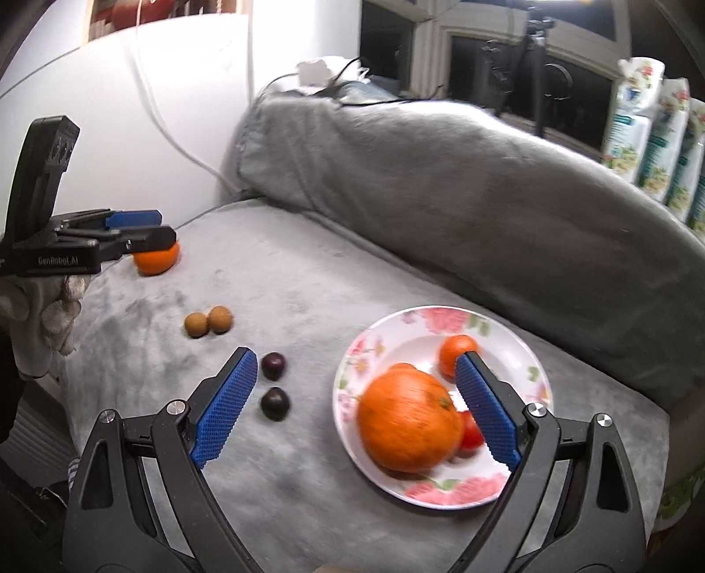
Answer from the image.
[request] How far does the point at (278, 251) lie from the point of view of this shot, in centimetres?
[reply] It's about 36.1 centimetres away.
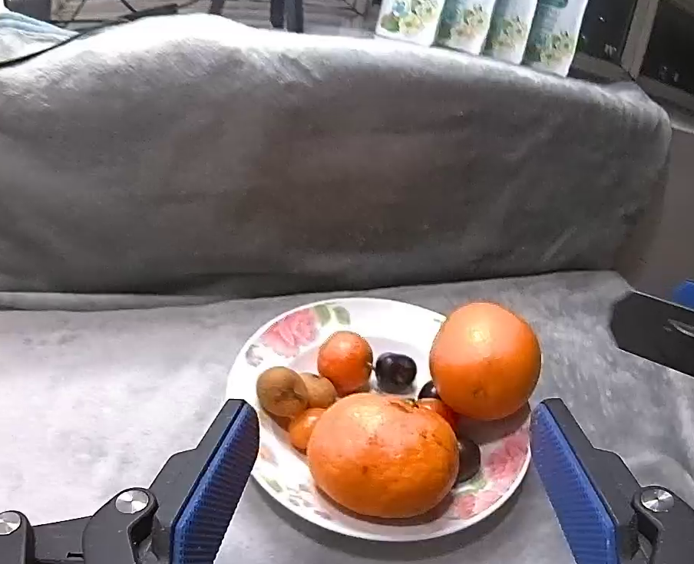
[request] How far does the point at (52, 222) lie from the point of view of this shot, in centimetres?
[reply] It's about 29.0 centimetres away.
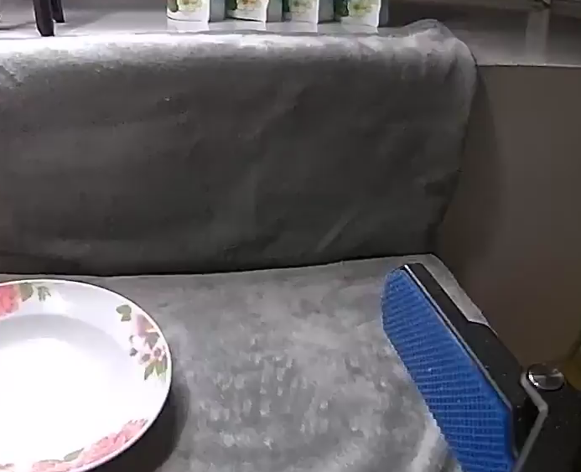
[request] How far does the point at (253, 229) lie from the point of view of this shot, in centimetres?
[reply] It's about 44.1 centimetres away.
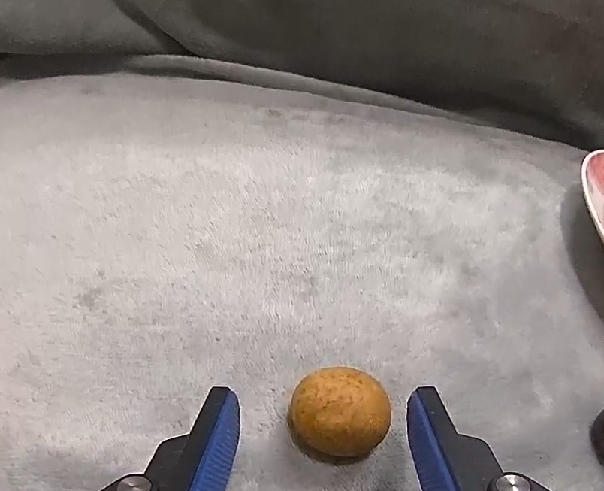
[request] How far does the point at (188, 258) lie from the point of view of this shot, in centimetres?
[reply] It's about 17.2 centimetres away.
